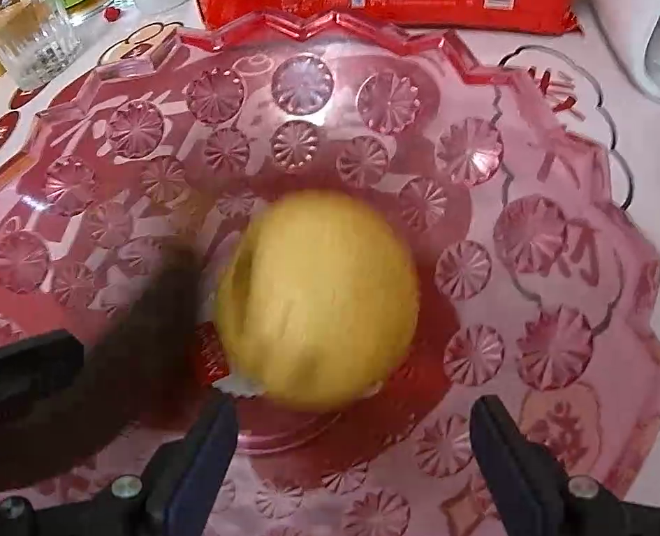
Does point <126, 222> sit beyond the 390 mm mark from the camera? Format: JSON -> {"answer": false}
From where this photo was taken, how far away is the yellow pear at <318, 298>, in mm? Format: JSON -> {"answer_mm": 110}
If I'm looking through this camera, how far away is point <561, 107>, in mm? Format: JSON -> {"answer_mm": 229}
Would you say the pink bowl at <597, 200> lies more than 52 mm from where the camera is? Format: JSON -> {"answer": true}
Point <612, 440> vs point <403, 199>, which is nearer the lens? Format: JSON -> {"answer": "point <612, 440>"}
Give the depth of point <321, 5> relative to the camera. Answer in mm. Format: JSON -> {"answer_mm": 251}
